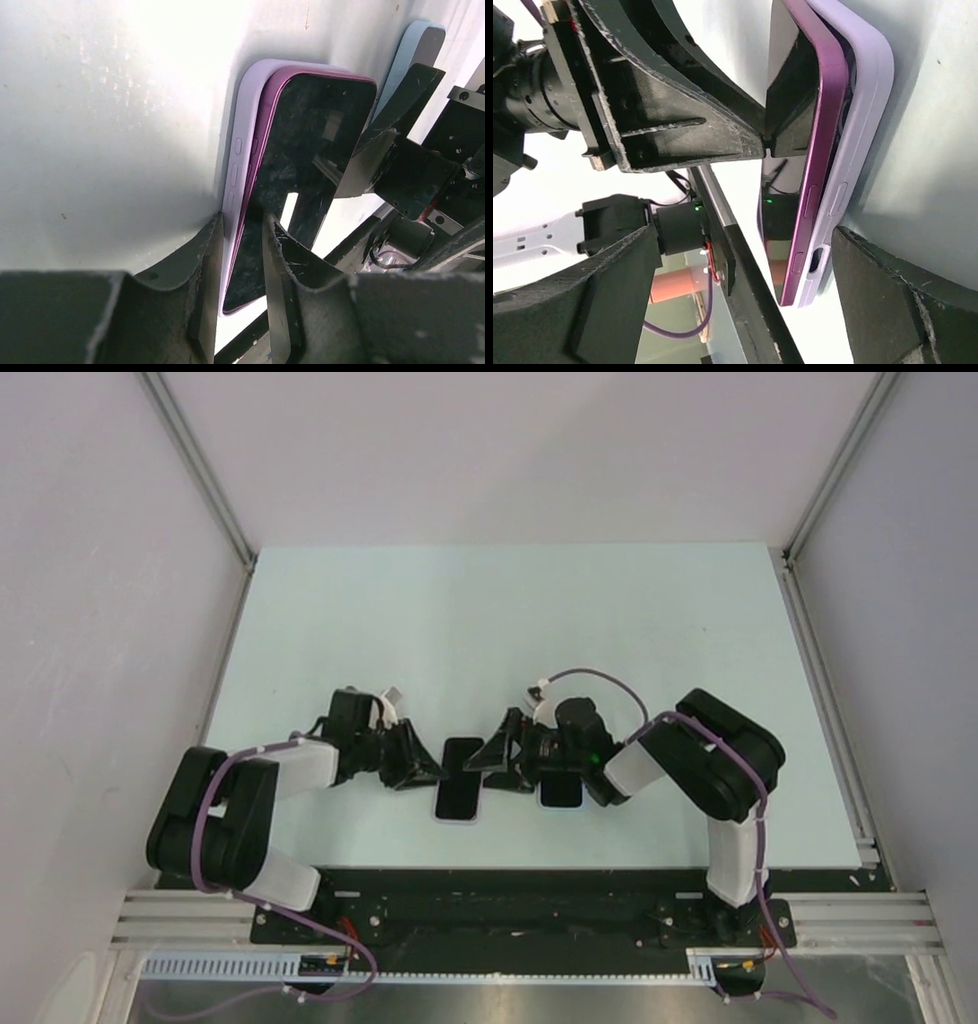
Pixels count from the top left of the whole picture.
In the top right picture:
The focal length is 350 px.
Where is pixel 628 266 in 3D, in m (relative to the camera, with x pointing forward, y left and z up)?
(0.114, 0.035, -0.028)

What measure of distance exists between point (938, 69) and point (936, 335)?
0.07 m

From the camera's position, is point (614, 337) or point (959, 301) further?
point (614, 337)

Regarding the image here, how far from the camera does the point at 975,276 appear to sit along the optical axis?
0.09 m

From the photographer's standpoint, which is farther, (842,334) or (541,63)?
(541,63)

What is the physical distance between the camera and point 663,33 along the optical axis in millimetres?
210

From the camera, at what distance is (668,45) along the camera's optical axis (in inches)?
8.31

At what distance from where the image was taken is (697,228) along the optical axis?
0.44 m

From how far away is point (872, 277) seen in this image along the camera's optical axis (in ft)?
0.32

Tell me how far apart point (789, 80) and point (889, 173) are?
5.1cm

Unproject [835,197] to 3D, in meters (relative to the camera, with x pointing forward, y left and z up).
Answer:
(0.130, -0.037, -0.006)

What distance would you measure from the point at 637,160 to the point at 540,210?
2.099 feet

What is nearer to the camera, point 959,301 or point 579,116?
point 959,301

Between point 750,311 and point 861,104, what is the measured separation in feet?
0.92

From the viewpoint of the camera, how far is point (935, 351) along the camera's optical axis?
65 mm

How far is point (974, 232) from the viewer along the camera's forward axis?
0.295 ft

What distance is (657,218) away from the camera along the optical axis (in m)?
0.43
